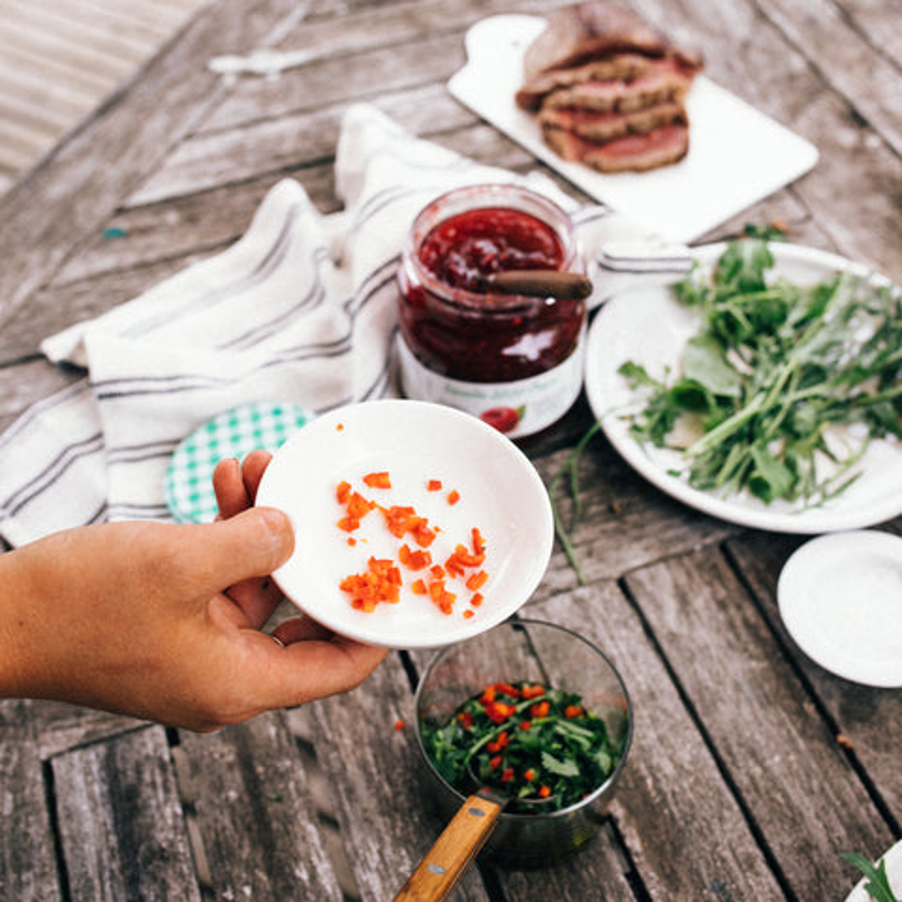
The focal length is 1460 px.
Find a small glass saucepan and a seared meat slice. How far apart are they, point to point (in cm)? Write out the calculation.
Small glass saucepan: pixel (513, 668), depth: about 67.9 cm
Seared meat slice: pixel (622, 149), depth: about 88.2 cm
Gap across the image: about 29.3 cm
Depth gap = 88.2 - 67.9 = 20.3 cm
Distance = sqrt(gap across the image^2 + depth gap^2) = sqrt(29.3^2 + 20.3^2) = 35.6 cm
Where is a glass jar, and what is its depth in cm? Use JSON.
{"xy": [487, 322], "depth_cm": 72.0}
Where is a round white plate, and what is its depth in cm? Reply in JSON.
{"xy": [408, 468], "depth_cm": 66.6}
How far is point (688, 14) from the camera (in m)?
0.985
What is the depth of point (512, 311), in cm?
71.7
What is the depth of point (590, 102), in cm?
87.6
